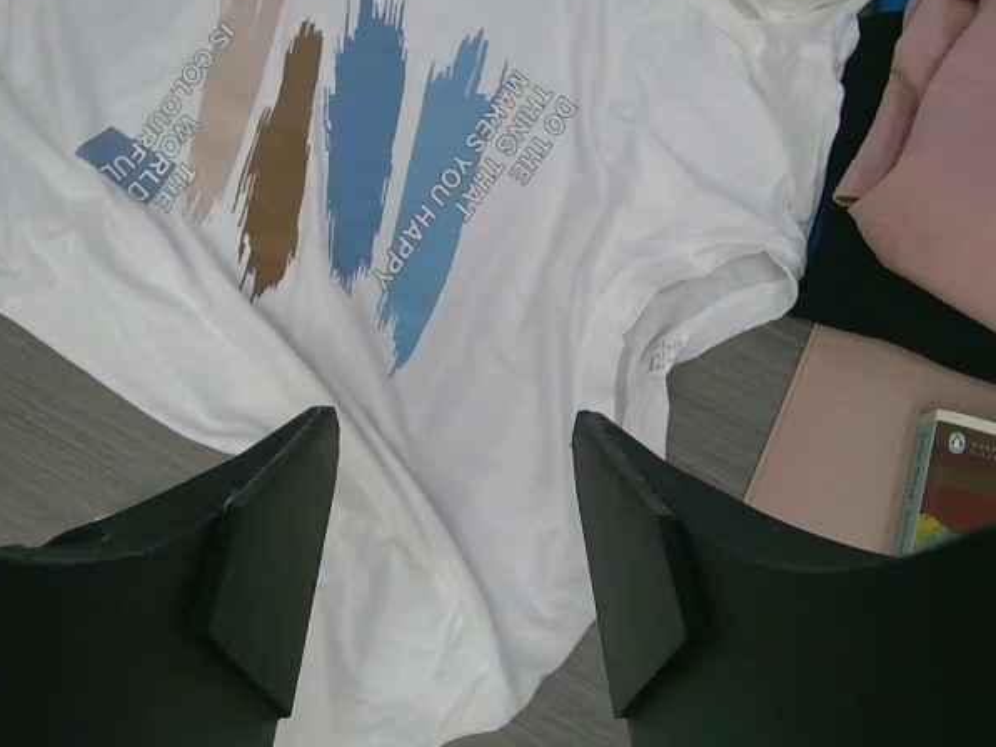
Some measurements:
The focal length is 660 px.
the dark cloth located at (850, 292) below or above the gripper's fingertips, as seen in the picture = above
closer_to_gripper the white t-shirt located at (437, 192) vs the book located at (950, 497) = white t-shirt
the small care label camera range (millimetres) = 351
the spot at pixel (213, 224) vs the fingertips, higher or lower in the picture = higher
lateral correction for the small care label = right
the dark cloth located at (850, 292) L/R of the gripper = right
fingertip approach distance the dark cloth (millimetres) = 163
